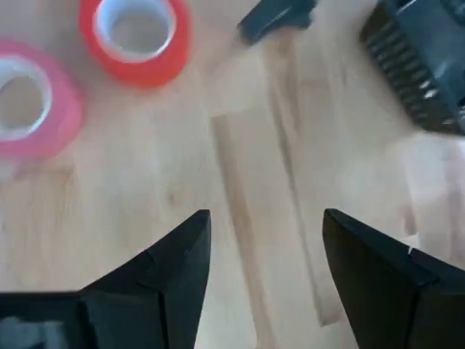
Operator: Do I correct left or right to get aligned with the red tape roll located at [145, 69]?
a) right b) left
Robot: b
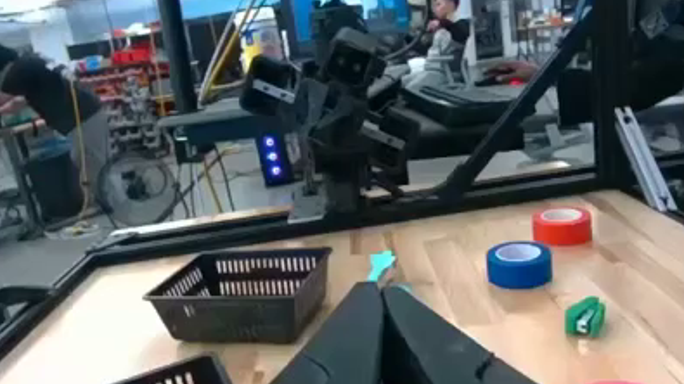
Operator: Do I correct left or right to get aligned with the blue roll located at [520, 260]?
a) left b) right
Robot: b
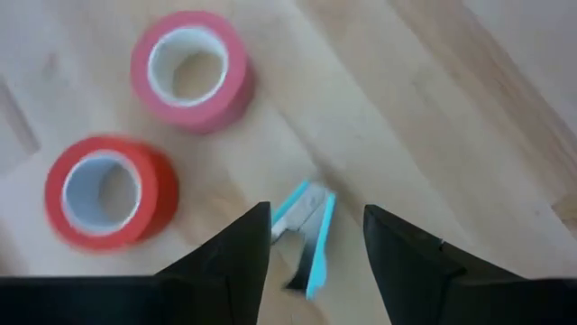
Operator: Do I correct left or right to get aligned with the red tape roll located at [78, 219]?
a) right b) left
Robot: b
